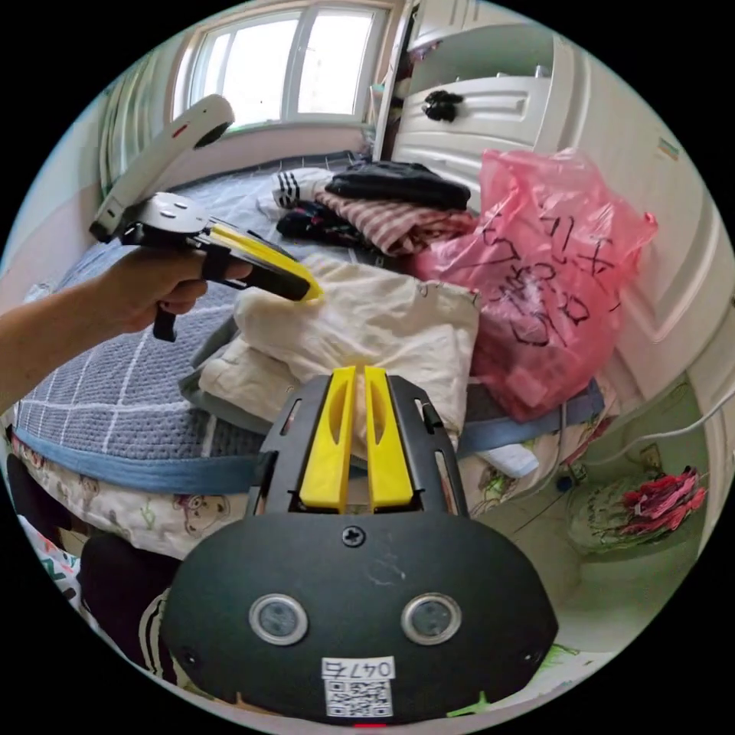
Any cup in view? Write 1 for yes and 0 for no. 0
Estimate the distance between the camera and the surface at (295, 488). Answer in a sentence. The camera sees the surface at (295, 488) at a depth of 2.4 inches.
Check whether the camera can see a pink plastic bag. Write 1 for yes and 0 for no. 1
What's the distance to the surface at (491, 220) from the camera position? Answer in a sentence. Seen from the camera, the surface at (491, 220) lies at a depth of 10.6 inches.
